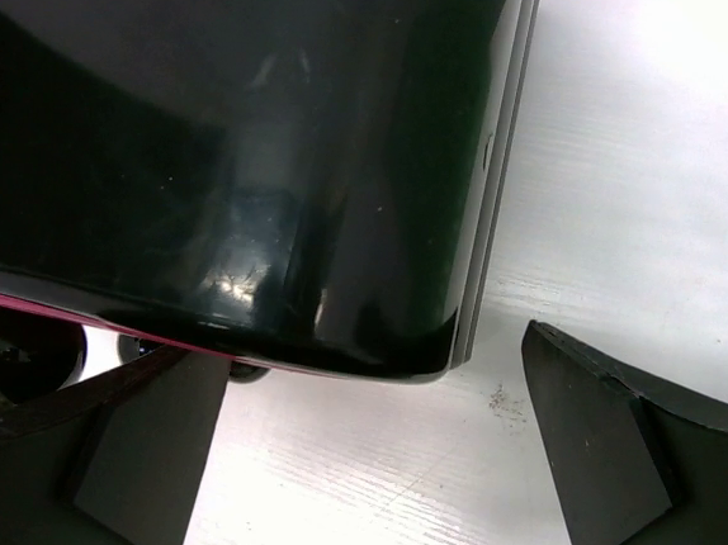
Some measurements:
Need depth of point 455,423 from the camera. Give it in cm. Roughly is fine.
It's about 23 centimetres away.
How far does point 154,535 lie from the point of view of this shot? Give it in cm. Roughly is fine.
Close to 10 centimetres.
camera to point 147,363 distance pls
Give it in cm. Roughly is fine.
Somewhere near 11 centimetres.
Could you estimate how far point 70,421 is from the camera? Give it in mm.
Estimated at 77 millimetres.
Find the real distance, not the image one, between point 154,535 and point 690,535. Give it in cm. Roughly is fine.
It's about 10 centimetres.
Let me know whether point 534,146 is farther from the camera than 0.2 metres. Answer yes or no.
yes
